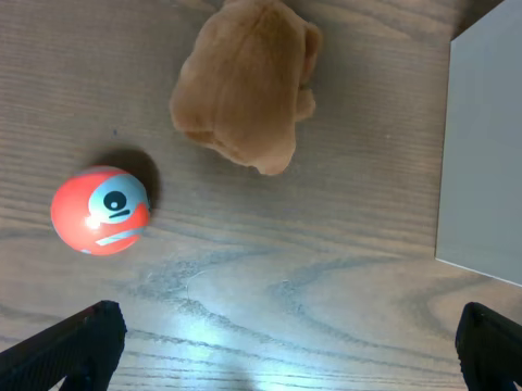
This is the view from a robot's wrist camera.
Would swinging the camera left bring the round red-and-blue toy at 100,205 closer to the middle of the image?
Yes.
If the brown plush toy at 243,98 should be pushed toward the round red-and-blue toy at 100,205, do the fingers go on its right or left side in the camera image?
Right.
